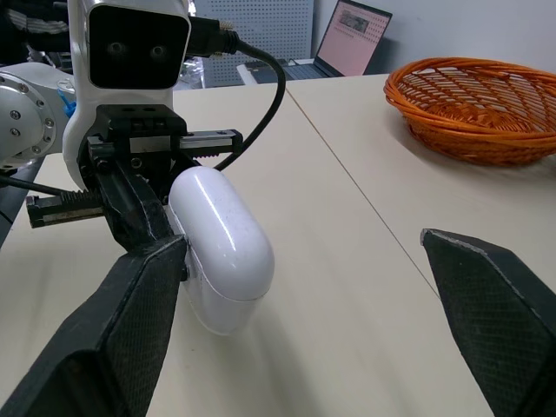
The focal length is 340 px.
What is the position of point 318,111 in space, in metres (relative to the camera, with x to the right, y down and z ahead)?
(0.066, -0.174, 0.604)

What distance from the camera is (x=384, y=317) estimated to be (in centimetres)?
28.8

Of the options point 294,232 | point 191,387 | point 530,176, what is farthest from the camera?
point 530,176

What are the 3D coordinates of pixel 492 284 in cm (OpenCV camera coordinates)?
(4.5, 1.6, 7.1)

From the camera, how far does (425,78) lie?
0.61 meters

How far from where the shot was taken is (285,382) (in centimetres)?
24.3

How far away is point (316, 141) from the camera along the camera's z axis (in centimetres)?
52.0

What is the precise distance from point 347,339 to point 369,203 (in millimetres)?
183

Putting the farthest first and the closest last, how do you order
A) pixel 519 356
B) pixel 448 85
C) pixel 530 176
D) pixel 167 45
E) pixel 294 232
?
1. pixel 448 85
2. pixel 530 176
3. pixel 294 232
4. pixel 167 45
5. pixel 519 356

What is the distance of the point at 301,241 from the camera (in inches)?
13.91

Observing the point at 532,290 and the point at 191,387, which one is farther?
the point at 191,387

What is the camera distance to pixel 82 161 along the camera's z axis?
6.90 inches

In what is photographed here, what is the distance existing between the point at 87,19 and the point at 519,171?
0.53 metres

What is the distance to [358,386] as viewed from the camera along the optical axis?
243 mm

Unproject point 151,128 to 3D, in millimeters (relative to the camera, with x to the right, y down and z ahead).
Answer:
(-62, -39, 162)

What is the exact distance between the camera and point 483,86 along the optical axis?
1.930ft

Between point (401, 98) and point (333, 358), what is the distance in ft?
1.26

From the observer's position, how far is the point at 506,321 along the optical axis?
0.218 feet

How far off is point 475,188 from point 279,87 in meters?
0.33

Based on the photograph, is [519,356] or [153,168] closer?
[519,356]

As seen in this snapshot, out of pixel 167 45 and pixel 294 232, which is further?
pixel 294 232

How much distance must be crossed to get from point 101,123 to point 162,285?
0.11 m

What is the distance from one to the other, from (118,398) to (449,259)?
82mm
